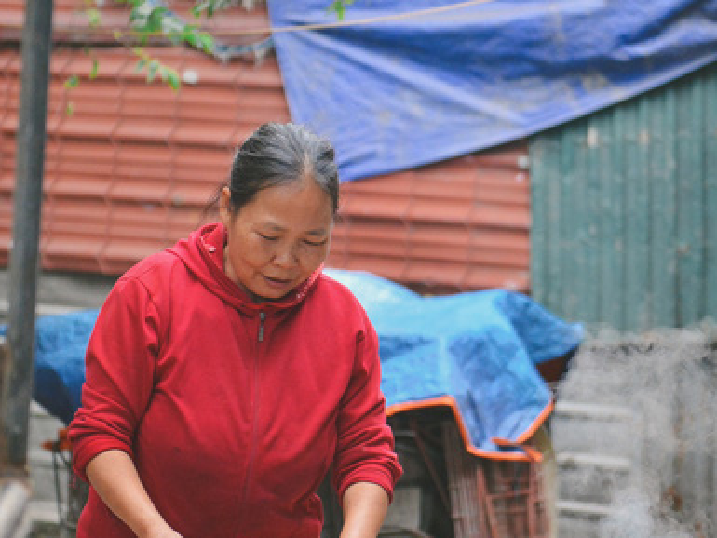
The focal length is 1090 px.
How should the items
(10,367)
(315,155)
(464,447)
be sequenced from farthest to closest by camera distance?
(464,447), (315,155), (10,367)

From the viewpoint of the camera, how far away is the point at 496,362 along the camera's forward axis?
17.2 feet

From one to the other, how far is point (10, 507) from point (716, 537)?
5.64 meters

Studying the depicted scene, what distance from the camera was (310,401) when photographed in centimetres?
249

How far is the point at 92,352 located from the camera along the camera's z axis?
7.92 feet

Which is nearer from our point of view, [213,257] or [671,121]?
[213,257]

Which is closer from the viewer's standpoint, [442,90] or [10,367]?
[10,367]

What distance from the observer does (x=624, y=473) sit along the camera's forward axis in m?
6.37

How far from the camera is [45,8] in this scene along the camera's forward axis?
1390 mm

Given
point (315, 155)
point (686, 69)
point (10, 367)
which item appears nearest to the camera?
point (10, 367)

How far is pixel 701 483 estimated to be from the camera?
6220mm

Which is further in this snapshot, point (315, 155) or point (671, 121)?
point (671, 121)

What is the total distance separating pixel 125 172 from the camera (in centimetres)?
740

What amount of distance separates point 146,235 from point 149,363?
5.00 meters

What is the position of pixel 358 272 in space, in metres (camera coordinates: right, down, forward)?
(0.00, 0.02, 6.33)

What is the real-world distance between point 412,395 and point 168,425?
2.59m

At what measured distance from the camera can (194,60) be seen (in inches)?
286

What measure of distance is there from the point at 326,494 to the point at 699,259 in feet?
8.84

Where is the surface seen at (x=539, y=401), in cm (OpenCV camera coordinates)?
(88, 65, 528)

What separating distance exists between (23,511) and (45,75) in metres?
0.53

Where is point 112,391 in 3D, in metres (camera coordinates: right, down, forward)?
(-0.53, 0.27, 2.39)

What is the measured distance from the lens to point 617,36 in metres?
6.26

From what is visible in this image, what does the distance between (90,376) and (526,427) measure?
10.3 feet
